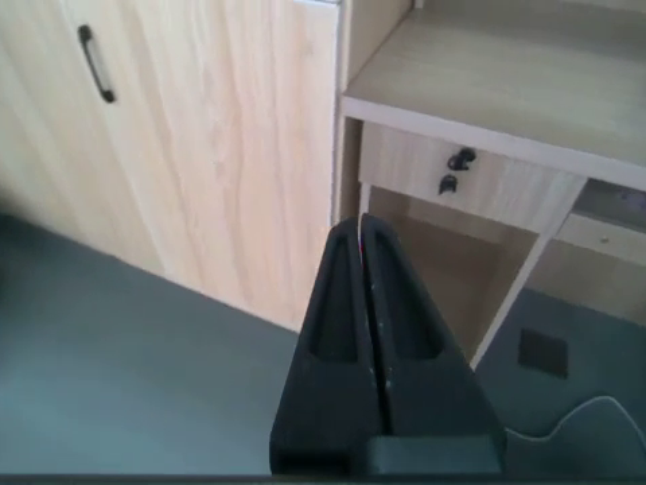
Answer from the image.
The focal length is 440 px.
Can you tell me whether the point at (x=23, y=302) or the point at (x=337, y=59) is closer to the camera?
point at (x=337, y=59)
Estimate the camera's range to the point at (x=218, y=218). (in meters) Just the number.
0.886
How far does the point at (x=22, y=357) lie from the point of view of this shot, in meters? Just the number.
1.066
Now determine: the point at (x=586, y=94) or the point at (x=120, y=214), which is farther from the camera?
point at (x=120, y=214)
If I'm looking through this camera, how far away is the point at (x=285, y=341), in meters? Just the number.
1.123
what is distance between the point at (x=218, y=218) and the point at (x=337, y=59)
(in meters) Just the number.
0.429
